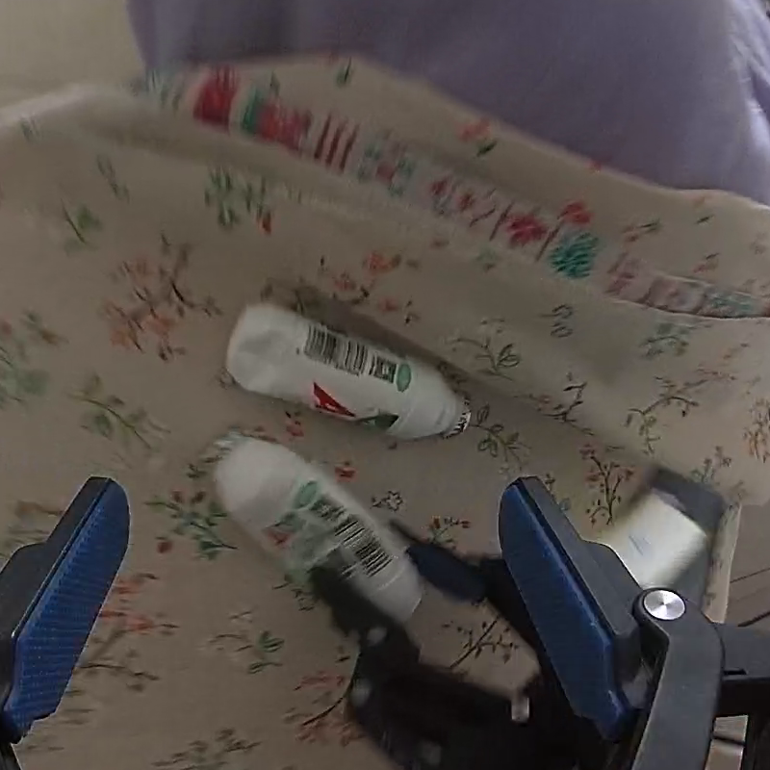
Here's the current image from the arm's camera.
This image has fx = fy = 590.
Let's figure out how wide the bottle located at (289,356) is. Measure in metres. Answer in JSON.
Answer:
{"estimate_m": 0.035}
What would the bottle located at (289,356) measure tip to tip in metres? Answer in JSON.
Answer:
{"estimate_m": 0.118}
